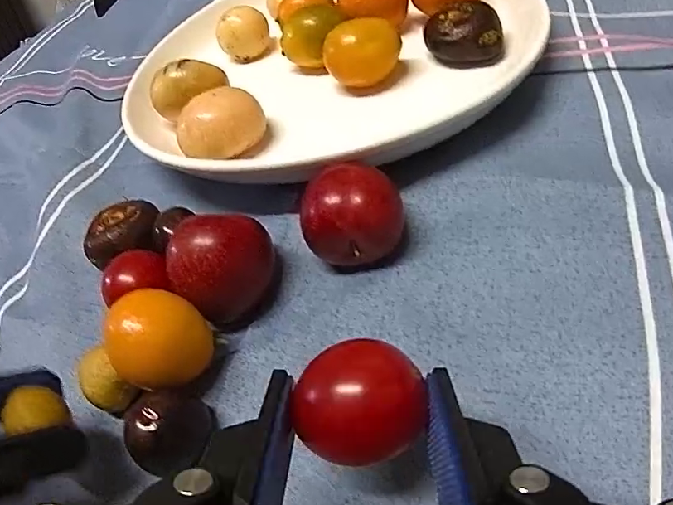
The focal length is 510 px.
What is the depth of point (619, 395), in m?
0.140
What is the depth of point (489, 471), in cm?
8.3
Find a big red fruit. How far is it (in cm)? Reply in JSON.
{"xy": [220, 266], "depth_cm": 17.5}
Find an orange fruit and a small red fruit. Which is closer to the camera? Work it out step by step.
Orange fruit: pixel (158, 337), depth: about 15.4 cm
Small red fruit: pixel (359, 403), depth: about 10.6 cm
Depths: 10.6 < 15.4
Answer: small red fruit
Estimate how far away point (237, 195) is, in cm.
24.3
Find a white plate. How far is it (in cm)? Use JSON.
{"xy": [452, 113], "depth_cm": 19.4}
